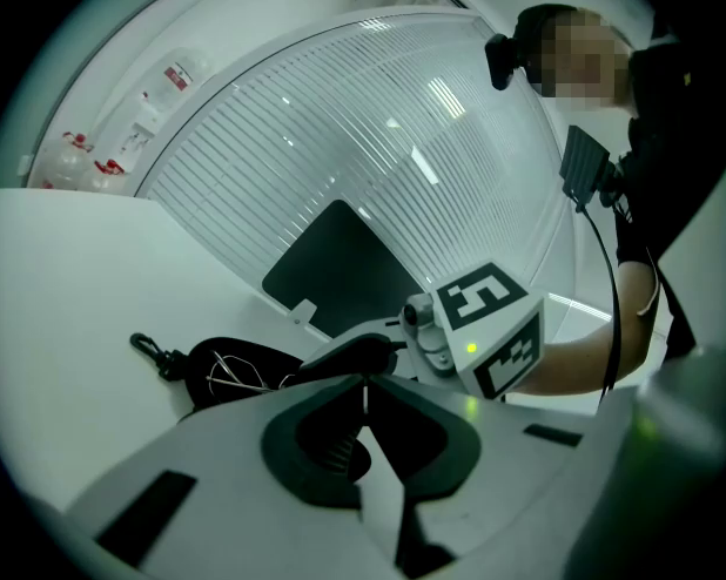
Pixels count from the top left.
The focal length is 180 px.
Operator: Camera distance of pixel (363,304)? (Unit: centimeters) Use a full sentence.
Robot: The estimated depth of pixel (363,304) from the camera is 38.5 cm.
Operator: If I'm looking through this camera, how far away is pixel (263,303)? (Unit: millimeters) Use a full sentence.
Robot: Seen from the camera, pixel (263,303) lies at a depth of 304 mm.
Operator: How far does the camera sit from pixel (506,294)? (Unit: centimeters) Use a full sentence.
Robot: From where the picture was taken, pixel (506,294) is about 8.6 cm away.
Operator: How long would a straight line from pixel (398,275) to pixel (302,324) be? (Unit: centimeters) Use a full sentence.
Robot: Taking depth into account, pixel (398,275) and pixel (302,324) are 23.1 cm apart.
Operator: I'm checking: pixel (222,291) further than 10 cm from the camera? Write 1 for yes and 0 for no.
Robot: 1
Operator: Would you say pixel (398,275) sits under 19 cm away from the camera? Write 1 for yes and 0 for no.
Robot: 0
